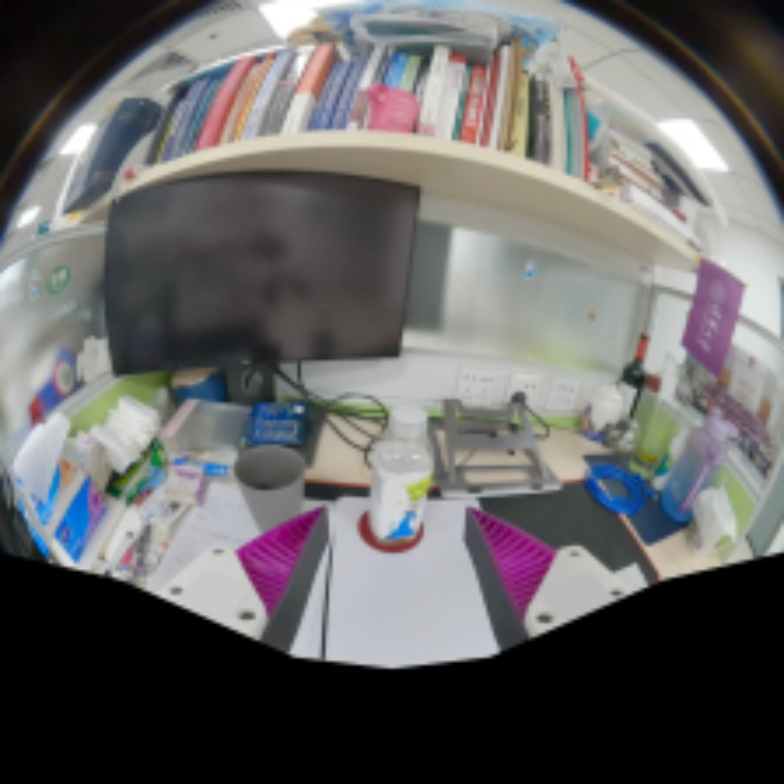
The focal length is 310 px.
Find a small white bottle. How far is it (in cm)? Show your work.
Location: (397, 484)
Edge pixels: (372, 474), (432, 474)
Apparent size = 432 - 372 = 60 px
Physical size ≈ 6.3 cm
Depth = focal length × physical size / apparent size = 310 × 6.3 / 60 = 32.5 cm
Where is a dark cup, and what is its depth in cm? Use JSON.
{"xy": [271, 467], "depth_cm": 36.6}
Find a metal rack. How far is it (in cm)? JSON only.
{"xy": [484, 439], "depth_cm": 53.9}
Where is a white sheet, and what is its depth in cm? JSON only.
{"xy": [393, 624], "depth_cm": 25.2}
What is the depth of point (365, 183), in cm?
41.1
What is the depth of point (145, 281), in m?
0.34
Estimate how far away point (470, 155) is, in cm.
29.0
